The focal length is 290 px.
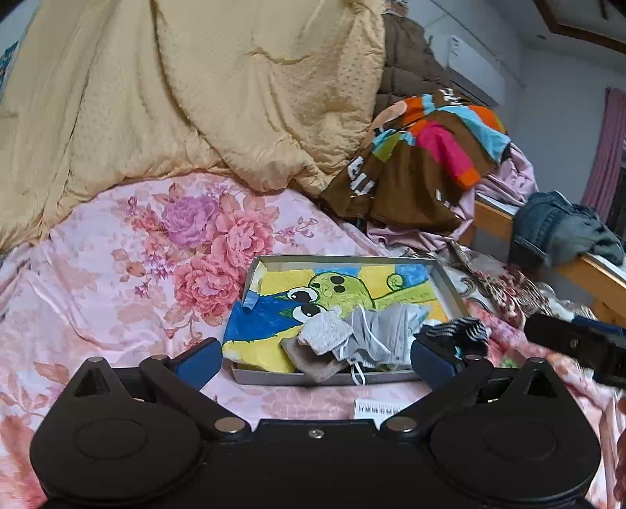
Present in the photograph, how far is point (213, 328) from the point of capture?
16.26 inches

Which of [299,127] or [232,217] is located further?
[299,127]

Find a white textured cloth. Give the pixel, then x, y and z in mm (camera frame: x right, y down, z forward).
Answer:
(323,331), at (9, 77, 367)

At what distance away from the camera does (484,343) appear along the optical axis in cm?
32.2

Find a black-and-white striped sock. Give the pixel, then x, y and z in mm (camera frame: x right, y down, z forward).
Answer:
(456, 333), at (176, 79, 333)

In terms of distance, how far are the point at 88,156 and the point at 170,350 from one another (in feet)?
1.600

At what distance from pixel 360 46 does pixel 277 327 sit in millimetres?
744

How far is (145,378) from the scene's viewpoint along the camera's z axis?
79 millimetres

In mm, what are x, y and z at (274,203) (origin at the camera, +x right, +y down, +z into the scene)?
(-96, -149, 644)

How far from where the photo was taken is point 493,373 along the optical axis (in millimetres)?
80

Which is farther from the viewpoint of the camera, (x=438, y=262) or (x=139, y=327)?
(x=438, y=262)

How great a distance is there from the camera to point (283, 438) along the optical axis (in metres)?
0.056

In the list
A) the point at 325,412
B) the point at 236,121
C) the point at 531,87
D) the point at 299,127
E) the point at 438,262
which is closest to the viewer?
the point at 325,412

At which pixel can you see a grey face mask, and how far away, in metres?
(382, 333), 0.341 metres

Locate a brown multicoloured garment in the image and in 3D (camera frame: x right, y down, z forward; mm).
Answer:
(423,165), at (228, -225, 571)

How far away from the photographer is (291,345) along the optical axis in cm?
38.8

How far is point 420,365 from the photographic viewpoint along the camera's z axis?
0.404ft

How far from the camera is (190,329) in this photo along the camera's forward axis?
404mm

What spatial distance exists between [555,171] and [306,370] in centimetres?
290.9

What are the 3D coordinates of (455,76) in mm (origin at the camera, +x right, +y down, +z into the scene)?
(802, -1120, 1280)

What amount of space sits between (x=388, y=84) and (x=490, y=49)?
1.873 metres

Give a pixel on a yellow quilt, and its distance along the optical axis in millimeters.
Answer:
(196, 98), 625 millimeters

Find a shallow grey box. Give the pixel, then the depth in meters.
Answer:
(344, 259), 0.548 meters
